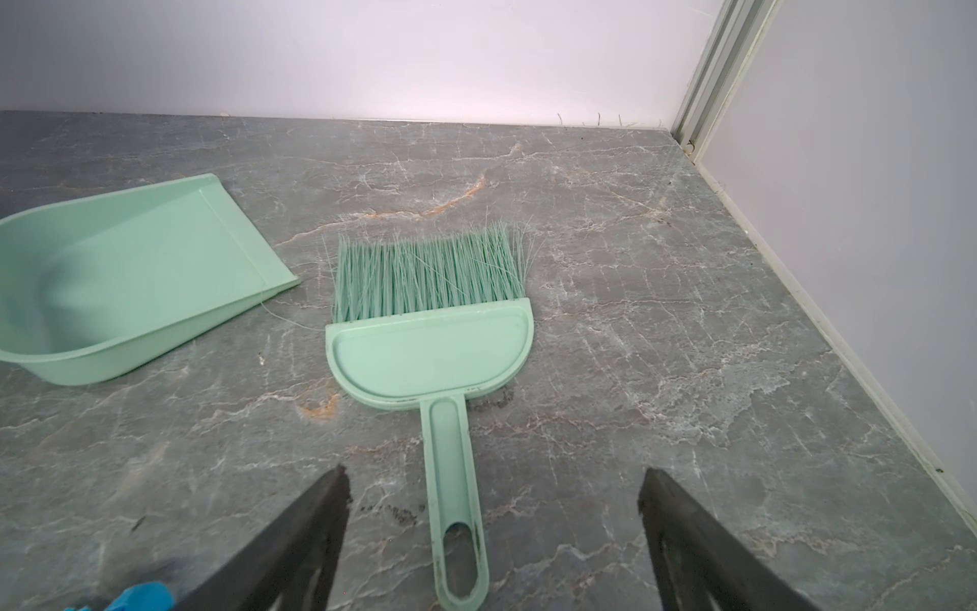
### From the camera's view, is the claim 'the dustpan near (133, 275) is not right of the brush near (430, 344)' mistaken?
no

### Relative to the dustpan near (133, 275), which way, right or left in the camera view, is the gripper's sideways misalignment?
right

